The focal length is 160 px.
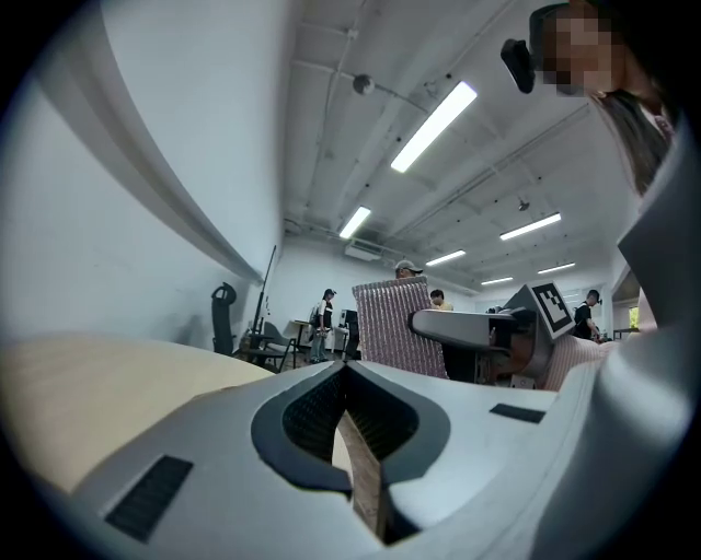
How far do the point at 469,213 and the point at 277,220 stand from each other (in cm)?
392.6

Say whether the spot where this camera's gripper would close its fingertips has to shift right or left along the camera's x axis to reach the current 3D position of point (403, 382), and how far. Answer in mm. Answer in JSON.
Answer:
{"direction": "right", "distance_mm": 20}

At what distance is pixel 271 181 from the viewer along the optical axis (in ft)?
6.44

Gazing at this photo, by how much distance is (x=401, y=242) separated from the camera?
14.444 ft

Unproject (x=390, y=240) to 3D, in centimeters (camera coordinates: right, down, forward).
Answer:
(116.3, -97.0, 436.0)

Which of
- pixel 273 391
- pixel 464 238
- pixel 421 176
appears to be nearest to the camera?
pixel 273 391

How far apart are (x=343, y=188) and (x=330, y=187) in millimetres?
246

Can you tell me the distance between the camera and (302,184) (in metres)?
2.65

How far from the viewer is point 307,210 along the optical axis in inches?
134.70

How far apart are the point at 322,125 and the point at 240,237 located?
1.60 meters

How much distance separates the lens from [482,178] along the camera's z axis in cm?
197.3

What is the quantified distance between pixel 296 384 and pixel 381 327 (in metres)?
0.12

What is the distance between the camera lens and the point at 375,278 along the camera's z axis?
15.728 ft

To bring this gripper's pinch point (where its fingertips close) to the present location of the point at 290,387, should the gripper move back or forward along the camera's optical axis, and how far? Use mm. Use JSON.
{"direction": "back", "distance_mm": 41}

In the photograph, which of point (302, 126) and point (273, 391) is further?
point (302, 126)

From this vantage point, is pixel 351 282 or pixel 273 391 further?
pixel 351 282

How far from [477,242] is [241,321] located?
18.292ft

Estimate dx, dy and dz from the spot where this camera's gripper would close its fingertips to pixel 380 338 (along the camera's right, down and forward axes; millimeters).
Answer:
(28, 16, 63)

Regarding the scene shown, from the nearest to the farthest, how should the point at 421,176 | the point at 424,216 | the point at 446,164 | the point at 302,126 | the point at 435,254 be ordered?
the point at 302,126 < the point at 446,164 < the point at 421,176 < the point at 424,216 < the point at 435,254

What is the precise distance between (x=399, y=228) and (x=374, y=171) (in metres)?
1.70

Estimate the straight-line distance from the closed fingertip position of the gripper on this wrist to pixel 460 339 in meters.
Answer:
0.10

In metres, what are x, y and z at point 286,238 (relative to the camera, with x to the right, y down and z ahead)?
(-1.656, -0.996, 4.276)

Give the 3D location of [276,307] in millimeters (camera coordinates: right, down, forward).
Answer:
(-1724, 787, 3799)

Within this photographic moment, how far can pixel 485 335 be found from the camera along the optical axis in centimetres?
12.6

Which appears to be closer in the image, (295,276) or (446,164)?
(446,164)

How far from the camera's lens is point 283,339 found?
203.6 cm

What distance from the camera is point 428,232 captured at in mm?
3767
